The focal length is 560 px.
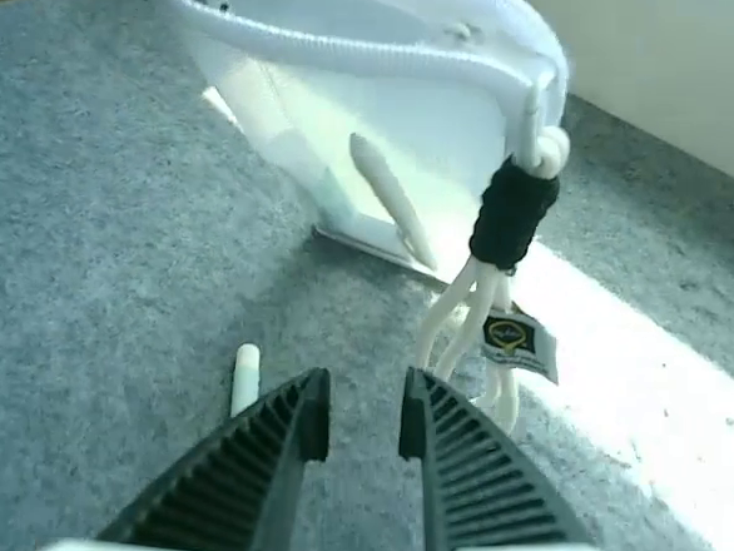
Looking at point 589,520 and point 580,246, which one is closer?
point 589,520

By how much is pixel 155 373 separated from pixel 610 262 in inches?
10.50

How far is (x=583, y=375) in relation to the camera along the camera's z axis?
288 millimetres

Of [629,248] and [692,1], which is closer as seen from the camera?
[629,248]

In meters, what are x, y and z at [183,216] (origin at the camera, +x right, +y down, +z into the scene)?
(-0.111, -0.036, 0.344)

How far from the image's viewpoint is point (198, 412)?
25.6 centimetres

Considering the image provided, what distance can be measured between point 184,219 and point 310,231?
0.076 m

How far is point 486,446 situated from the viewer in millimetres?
101

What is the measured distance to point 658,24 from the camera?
411mm

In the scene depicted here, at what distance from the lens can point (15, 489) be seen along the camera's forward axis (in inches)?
8.95

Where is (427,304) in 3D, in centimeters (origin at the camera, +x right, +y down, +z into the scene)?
(3.4, 1.6, 31.1)

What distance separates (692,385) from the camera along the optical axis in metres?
0.289

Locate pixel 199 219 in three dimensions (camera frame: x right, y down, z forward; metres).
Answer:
(-0.101, -0.034, 0.343)

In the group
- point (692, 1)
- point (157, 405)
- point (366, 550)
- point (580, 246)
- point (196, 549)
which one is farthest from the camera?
point (692, 1)

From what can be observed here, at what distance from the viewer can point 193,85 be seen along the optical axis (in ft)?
1.470

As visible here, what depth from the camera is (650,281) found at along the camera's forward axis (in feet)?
1.107

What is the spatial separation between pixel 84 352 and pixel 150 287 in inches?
1.88

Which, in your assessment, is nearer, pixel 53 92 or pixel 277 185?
pixel 277 185

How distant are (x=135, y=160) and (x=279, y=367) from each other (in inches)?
7.58

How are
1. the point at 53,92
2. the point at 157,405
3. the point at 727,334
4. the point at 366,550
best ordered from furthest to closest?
the point at 53,92, the point at 727,334, the point at 157,405, the point at 366,550

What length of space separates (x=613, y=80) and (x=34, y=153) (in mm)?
431

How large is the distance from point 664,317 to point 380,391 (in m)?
0.172

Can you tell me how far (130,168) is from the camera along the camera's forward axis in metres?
0.371
